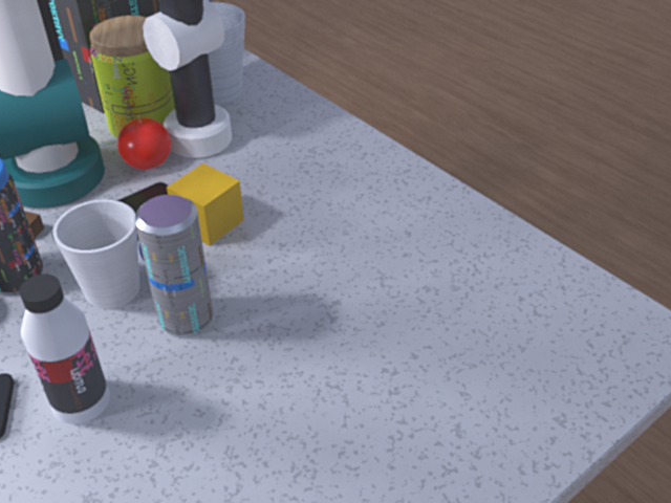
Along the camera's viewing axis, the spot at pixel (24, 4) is 76 centimeters out.
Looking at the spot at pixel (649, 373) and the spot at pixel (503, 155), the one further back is the spot at pixel (503, 155).
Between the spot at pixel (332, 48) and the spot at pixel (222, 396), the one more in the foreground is the spot at pixel (222, 396).
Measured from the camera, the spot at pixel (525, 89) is 228 centimeters away.
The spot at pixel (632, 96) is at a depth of 224 centimeters.
